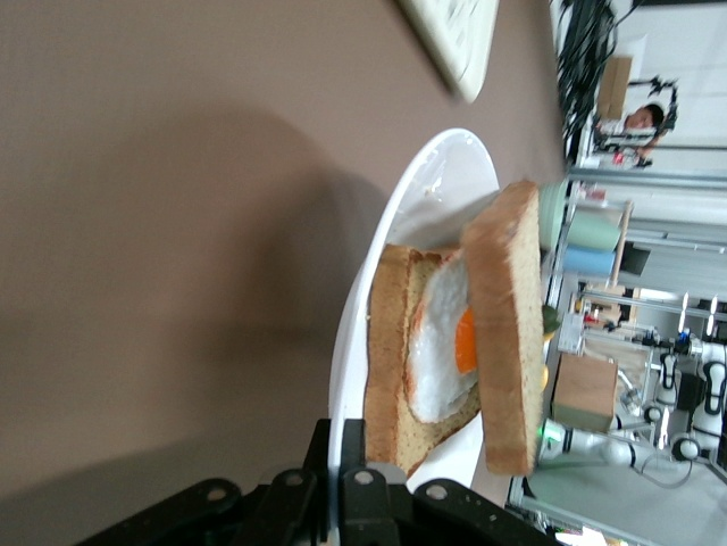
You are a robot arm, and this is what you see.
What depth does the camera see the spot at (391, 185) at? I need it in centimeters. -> 29.5 centimeters.
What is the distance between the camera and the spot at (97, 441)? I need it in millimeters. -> 138 millimeters.
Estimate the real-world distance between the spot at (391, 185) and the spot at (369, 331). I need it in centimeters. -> 13.5 centimeters.
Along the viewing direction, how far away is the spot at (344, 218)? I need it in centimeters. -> 24.7 centimeters.
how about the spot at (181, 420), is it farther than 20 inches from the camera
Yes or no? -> No.
